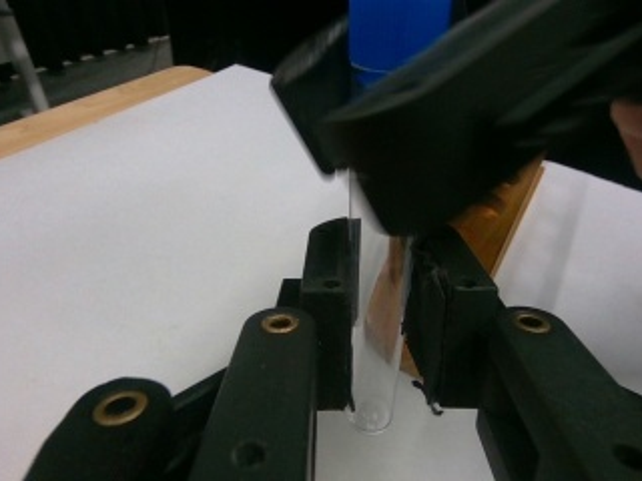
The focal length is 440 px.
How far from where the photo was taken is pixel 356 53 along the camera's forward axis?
0.227 ft

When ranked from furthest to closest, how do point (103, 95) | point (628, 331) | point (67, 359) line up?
point (103, 95) > point (628, 331) > point (67, 359)

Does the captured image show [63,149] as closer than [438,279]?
No

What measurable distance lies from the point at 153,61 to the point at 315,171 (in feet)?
7.129

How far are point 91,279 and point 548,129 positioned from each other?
27.1 centimetres

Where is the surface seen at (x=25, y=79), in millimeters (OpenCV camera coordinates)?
(-990, -542, 1494)

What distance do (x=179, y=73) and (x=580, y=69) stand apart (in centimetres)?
58.6

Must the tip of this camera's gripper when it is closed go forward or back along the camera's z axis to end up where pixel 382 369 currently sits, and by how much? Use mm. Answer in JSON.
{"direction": "back", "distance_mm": 18}

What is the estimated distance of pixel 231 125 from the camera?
0.431 metres

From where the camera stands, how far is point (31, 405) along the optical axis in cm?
20.9

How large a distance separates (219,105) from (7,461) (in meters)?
0.363

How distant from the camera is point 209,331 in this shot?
245 millimetres

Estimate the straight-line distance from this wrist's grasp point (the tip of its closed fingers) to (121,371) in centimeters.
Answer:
17.0

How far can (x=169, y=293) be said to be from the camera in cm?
26.4

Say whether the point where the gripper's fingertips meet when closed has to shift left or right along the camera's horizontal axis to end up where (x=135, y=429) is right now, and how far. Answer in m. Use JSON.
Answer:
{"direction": "left", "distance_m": 0.038}

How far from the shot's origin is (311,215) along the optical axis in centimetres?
32.7

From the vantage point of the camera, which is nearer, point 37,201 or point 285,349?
point 285,349

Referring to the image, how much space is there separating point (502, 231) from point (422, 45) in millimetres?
137

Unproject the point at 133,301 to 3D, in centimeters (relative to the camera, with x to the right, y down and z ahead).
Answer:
(-10.9, 3.6, 25.9)

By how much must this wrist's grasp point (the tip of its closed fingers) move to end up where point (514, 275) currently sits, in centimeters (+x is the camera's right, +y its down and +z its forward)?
(11.7, 1.6, 17.7)

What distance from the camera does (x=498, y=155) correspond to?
0.205 feet

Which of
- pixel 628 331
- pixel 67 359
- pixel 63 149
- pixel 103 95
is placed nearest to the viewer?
pixel 67 359

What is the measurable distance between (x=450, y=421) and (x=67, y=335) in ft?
0.673

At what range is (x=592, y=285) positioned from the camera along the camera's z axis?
28.5 cm

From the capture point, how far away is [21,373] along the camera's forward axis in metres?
0.221

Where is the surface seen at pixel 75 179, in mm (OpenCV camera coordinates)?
(-193, -48, 349)

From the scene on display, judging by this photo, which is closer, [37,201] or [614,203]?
[37,201]
